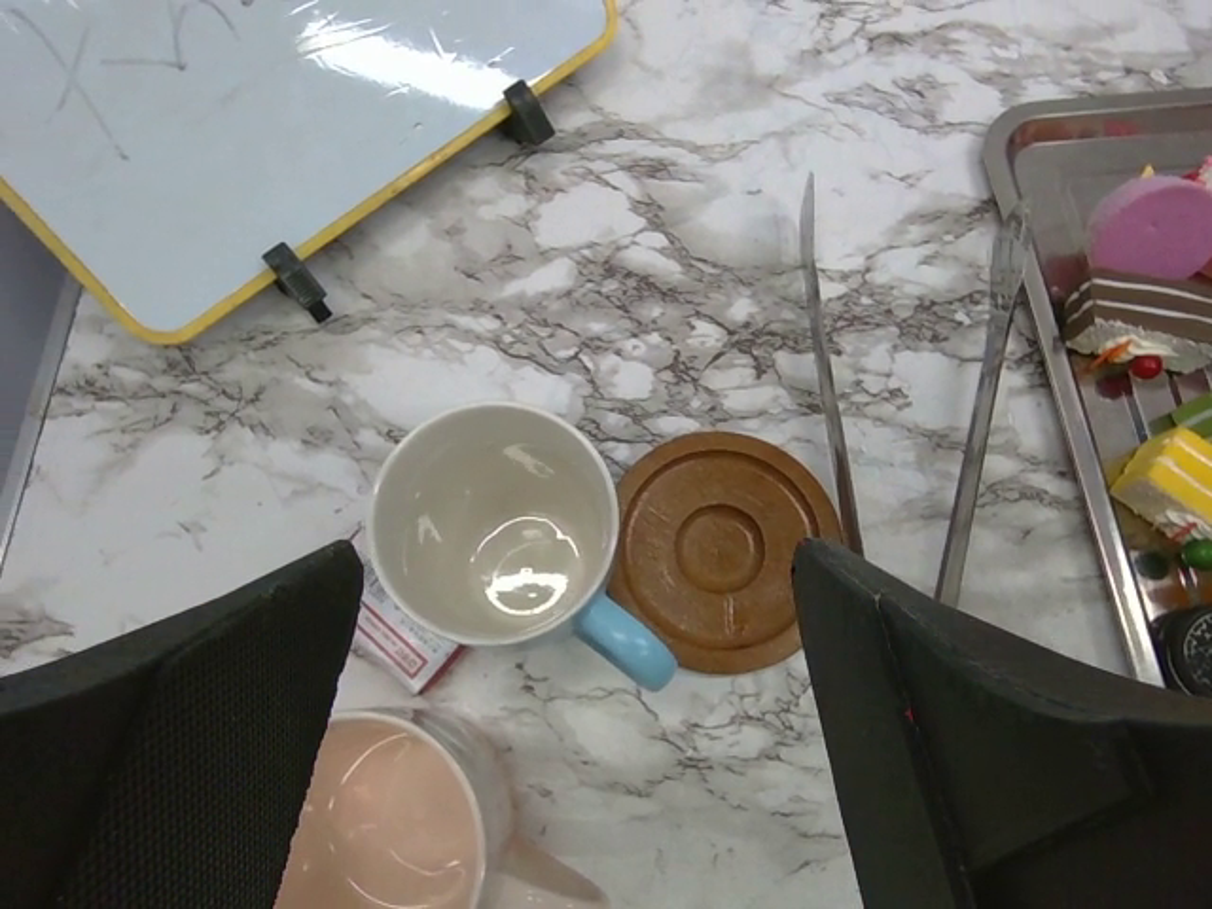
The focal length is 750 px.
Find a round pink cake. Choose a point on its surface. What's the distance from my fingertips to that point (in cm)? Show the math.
Where the fingertips would meet: pixel (576, 557), depth ≈ 14.9 cm
Round pink cake: pixel (1150, 228), depth ≈ 34.5 cm
Forward = object depth - fingertip depth = 34.5 - 14.9 = 19.6 cm
Right of the fingertips ≈ 26.0 cm
Down from the fingertips ≈ -12.9 cm
Straight-line distance = √(forward² + right² + down²) = √(19.6² + 26.0² + (-12.9)²) = 35.0 cm
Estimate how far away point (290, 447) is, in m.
0.359
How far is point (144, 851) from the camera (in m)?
0.080
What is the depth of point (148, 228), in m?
0.333
